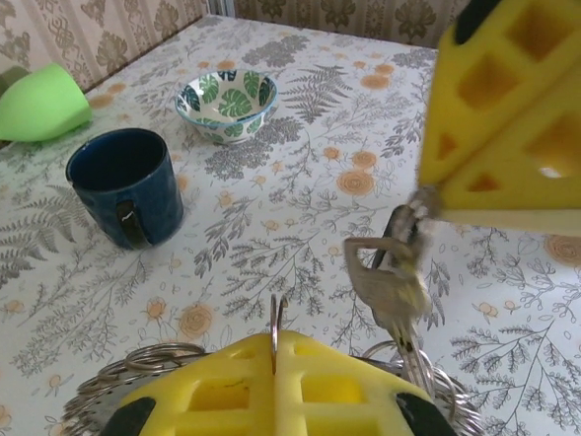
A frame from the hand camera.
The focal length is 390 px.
Tell me the horizontal and vertical moves to align the end effector with the keys @ (391, 285). Report lengths in millimeters.
Right by 30 millimetres, up by 10 millimetres

What's the distance to the keys @ (391, 285) from the camera position, in millimeters?
101 millimetres

